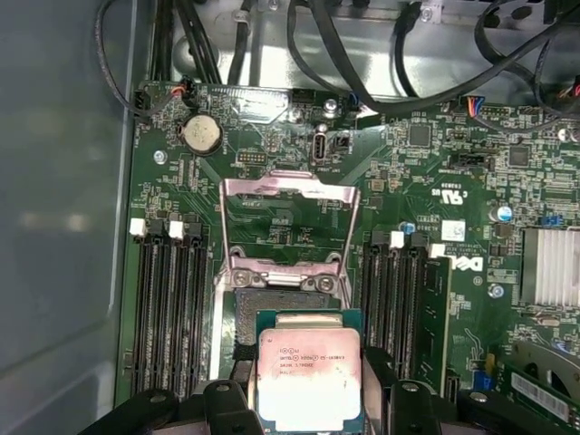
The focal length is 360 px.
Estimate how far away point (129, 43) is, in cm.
19.5
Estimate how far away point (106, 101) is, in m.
0.18
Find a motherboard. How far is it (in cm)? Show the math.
Location: (430, 208)
Opposite edges: (127, 244), (573, 244)
Apparent size = 573 - 127 = 446 px
True size: about 24.9 cm
Depth = focal length * true size / apparent size = 360 * 24.9 / 446 = 20.1 cm
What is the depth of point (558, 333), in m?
0.20
